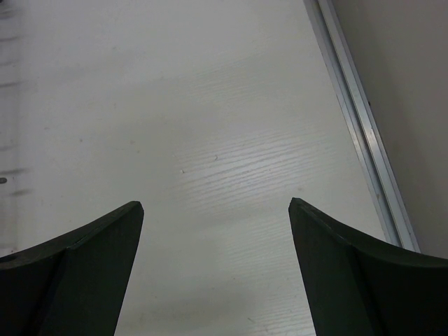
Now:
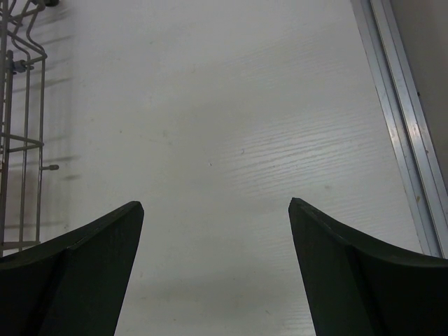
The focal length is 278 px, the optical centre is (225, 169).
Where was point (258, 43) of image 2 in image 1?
[226, 53]
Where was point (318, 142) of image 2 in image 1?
[289, 146]
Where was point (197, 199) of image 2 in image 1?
[170, 209]
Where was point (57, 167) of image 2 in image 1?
[5, 181]
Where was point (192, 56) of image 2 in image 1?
[160, 63]
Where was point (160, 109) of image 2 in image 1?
[126, 116]
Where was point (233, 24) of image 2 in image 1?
[200, 33]
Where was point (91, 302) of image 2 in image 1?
on the gripper
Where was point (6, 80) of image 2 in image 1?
out of view
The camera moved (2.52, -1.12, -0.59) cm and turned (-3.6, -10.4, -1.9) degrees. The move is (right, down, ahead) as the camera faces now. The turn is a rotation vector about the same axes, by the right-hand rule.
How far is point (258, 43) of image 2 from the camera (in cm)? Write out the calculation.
Same point in image 1: (226, 53)
Lens distortion: small
Corrected for the turn = (226, 53) rotated by (3.6, 10.4, 1.9) degrees = (282, 30)
Disparity in x = 282 - 258 = 24 px
Pixels from centre = 282 - 225 = 57 px
Depth = (focal length * move right - pixels from centre * move ahead) / disparity = (278 * 2.52 - 57 * (-0.59)) / 24 = (700.56 - (-33.63)) / 24 = 734.19 / 24 = 30.6 cm
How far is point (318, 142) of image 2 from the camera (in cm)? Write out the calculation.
Same point in image 1: (289, 146)
Lens distortion: small
Corrected for the turn = (289, 146) rotated by (3.6, 10.4, 1.9) degrees = (347, 129)
Disparity in x = 347 - 318 = 29 px
Pixels from centre = 347 - 225 = 122 px
Depth = (focal length * move right - pixels from centre * move ahead) / disparity = (278 * 2.52 - 122 * (-0.59)) / 29 = (700.56 - (-71.98)) / 29 = 772.54 / 29 = 26.6 cm
